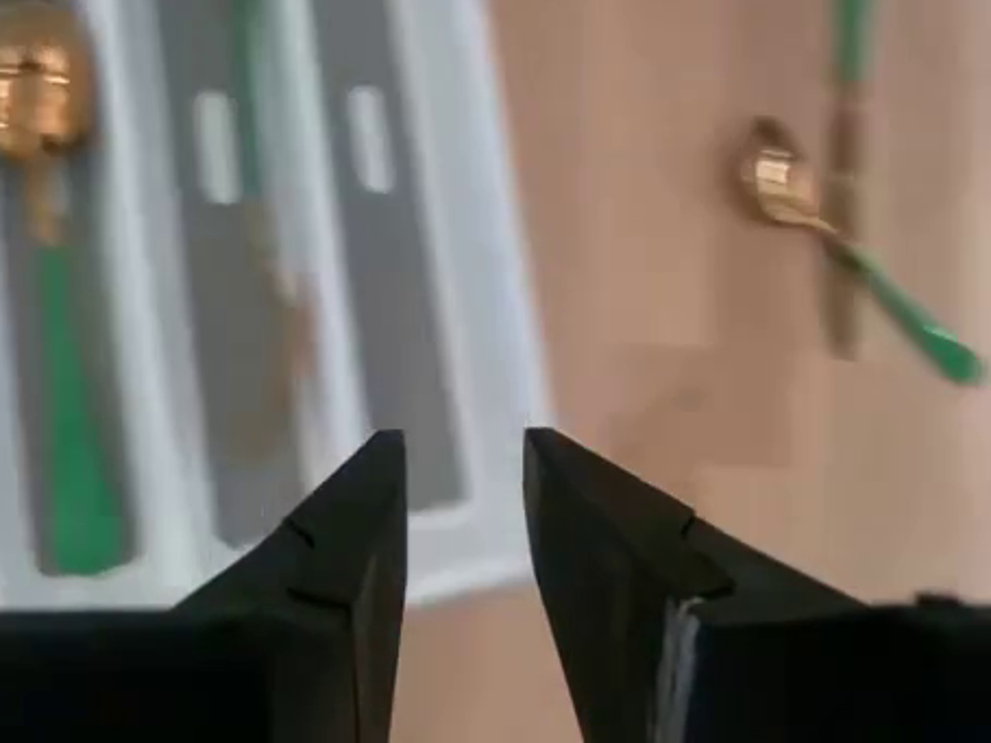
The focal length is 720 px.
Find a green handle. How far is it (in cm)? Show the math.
Pixel: (88, 528)
Edges: (40, 244), (95, 573)
Size in pixels = sqrt((95 - 40)^2 + (573 - 244)^2) = 334 px
Actual size: about 11.3 cm
Distance = focal length * actual size / size in pixels = 720 * 11.3 / 334 = 24.4 cm
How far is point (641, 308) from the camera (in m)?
0.304
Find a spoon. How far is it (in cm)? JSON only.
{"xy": [776, 175], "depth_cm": 31.9}
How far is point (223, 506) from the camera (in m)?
0.254
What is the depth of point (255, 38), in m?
0.264
